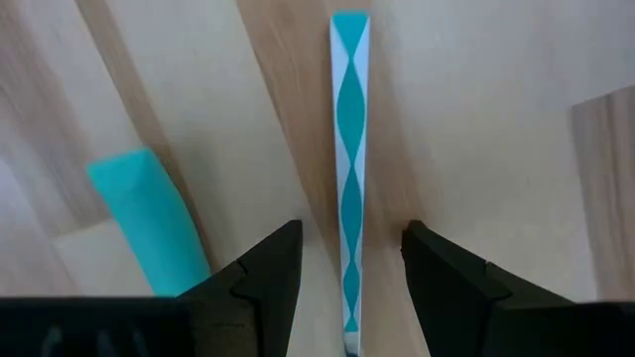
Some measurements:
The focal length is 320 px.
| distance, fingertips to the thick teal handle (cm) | 6.4 |
